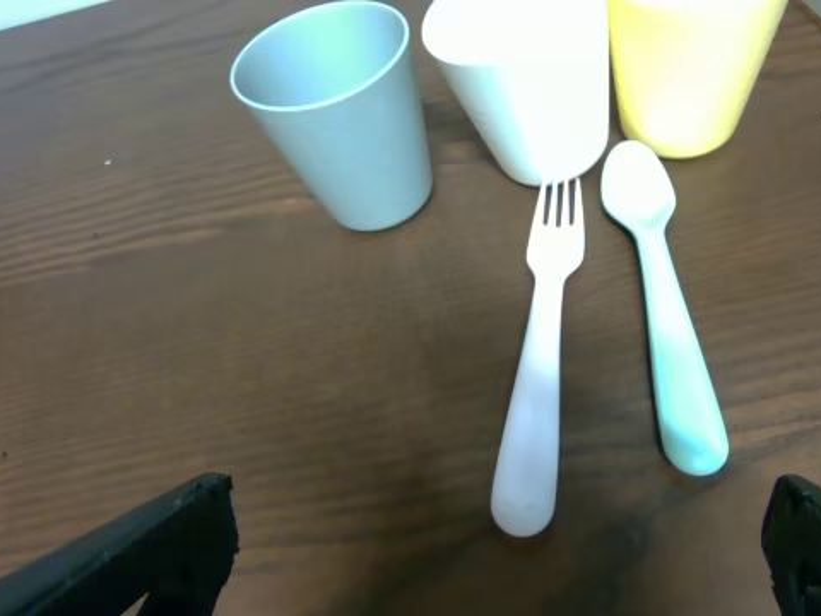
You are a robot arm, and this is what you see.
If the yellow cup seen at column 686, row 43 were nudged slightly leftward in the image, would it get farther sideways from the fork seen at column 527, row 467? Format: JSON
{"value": "no"}
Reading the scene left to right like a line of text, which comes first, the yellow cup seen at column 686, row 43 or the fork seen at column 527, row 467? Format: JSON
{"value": "the fork"}
